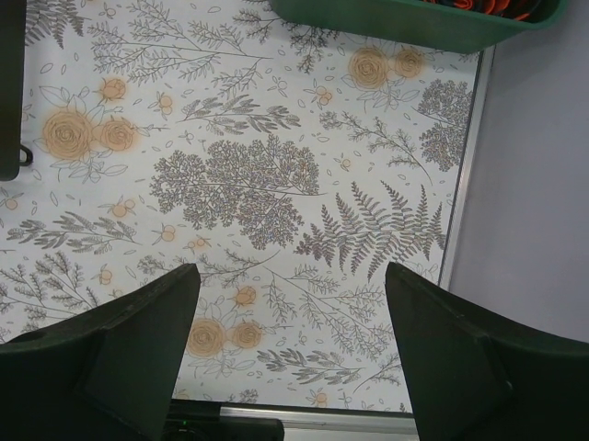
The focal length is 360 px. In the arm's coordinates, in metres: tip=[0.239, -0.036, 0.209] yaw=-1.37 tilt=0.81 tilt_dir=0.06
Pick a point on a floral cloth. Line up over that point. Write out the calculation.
Floral cloth: pixel (232, 140)
Where the gripper would land: (264, 229)
Gap right in the picture ≈ -0.029 m
Gap up in the picture ≈ 0.083 m
Picture right, in the arm's axes = (cos(yaw), sin(yaw)) = (cos(-1.37), sin(-1.37)) = (0.199, -0.980)
Picture up, in the arm's axes = (-sin(yaw), cos(yaw)) = (0.980, 0.199)
Move = gap right × picture right + gap up × picture up = -0.029 × (0.199, -0.980) + 0.083 × (0.980, 0.199) = (0.076, 0.045) m
New position = tip + move = (0.239, -0.036) + (0.076, 0.045) = (0.315, 0.009) m
Length of the move = √(0.076² + 0.045²) = 0.088 m
Lined up to begin with (within 0.02 m)? 0.088 ≥ 0.02, so no
